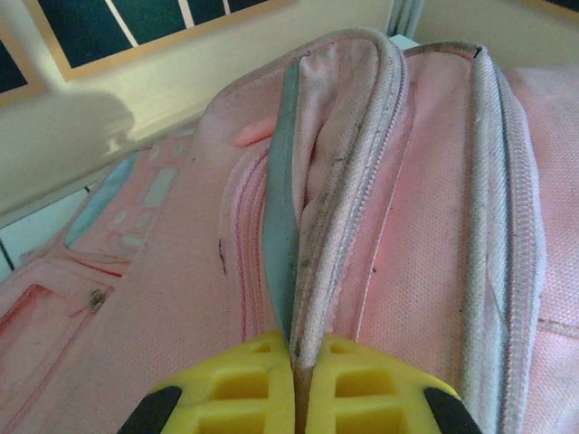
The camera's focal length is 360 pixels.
[INFO] extra depth of point [26, 101] over point [353, 375] (cm): 28.8
[INFO] deeper object, point [298, 36] vs point [144, 108]: point [298, 36]
[INFO] depth to point [404, 317] (cm): 8.8
